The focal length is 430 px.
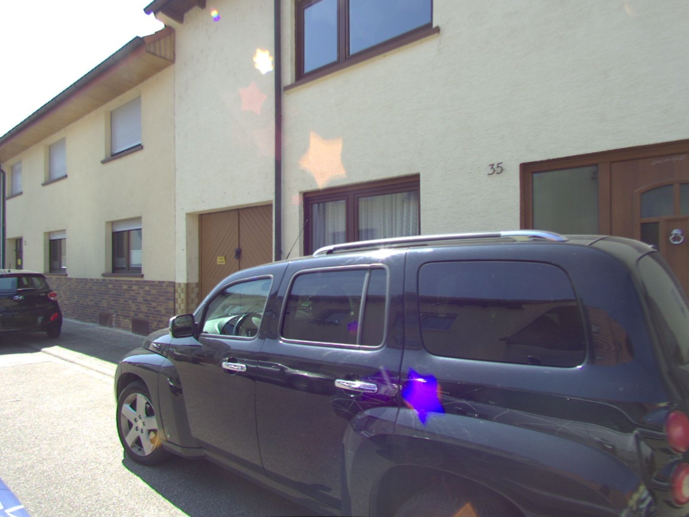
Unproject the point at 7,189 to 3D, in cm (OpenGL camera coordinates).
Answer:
(-1294, 256, -1579)

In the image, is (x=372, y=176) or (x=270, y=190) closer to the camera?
(x=372, y=176)

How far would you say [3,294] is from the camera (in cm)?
972

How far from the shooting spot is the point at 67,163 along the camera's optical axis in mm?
11833

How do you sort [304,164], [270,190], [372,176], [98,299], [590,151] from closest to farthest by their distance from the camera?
[590,151] < [372,176] < [304,164] < [270,190] < [98,299]

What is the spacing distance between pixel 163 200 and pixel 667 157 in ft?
26.4

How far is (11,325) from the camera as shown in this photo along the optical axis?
8.01 meters

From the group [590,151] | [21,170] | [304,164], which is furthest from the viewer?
[21,170]

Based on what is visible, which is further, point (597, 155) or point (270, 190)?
point (270, 190)

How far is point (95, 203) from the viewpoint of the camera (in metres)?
10.7

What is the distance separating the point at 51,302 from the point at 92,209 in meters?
3.08

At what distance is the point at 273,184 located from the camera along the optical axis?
21.6 ft

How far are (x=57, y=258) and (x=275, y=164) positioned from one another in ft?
34.1

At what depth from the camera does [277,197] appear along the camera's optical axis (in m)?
6.35

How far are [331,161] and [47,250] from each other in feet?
39.2

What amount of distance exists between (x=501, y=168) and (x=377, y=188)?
5.37 feet

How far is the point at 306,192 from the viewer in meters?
6.29

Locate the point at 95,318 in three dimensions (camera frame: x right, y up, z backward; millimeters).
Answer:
(-6365, -1480, -10624)

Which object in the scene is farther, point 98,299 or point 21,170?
point 21,170

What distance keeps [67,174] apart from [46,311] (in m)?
5.08

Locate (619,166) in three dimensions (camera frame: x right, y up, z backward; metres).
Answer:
(2.44, 0.80, -3.98)

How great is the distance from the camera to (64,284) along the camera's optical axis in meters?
11.8

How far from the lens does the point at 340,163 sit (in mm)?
5757
